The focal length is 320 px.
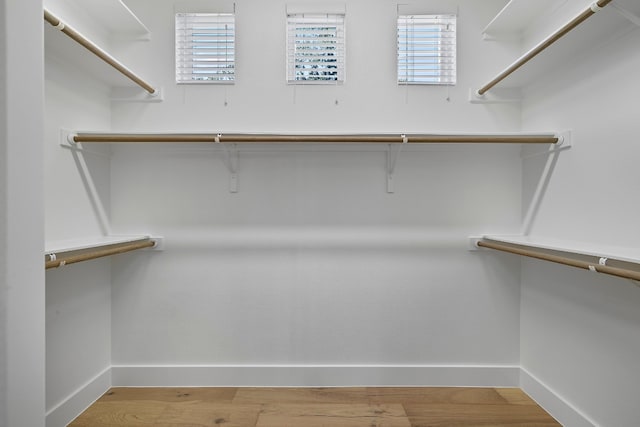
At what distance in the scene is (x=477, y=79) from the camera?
1.95 metres

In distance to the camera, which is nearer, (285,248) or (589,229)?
(589,229)

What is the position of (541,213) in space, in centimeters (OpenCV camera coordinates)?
(125, 0, 177)

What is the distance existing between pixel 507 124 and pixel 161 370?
8.54 ft

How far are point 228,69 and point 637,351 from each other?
7.96 ft

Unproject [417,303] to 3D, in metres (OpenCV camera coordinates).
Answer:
(0.61, 0.56, 1.96)

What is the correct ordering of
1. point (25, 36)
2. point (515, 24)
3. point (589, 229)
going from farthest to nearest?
point (515, 24) → point (589, 229) → point (25, 36)

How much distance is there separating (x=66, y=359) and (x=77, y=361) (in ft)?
0.28

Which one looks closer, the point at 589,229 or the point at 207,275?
the point at 589,229

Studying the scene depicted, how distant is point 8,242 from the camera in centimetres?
66

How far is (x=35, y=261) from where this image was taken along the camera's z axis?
28.7 inches

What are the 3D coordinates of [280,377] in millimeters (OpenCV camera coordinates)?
(-241, 1002, 1925)

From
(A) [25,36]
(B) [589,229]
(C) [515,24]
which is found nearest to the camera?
(A) [25,36]

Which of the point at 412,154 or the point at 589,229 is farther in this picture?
the point at 412,154

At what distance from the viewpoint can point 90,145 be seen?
1746 millimetres

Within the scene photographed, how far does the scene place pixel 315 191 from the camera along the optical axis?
6.40 ft

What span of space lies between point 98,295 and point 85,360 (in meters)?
0.34

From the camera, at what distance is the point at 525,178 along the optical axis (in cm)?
191

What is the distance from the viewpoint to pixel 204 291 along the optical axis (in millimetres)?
1948

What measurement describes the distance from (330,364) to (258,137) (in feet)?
4.64

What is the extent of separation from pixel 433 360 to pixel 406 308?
358 millimetres

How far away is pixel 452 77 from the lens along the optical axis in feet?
6.37

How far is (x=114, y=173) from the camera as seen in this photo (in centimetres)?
193
